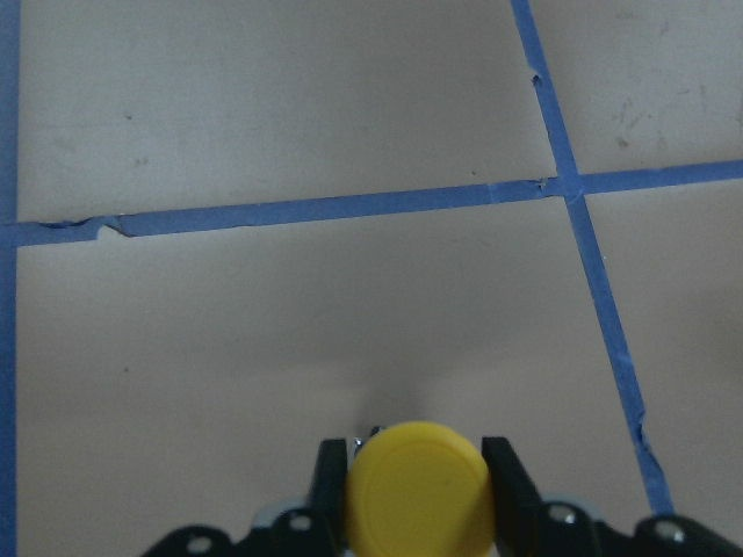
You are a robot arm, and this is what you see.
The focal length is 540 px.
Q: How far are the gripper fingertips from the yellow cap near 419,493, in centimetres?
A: 2.3 centimetres
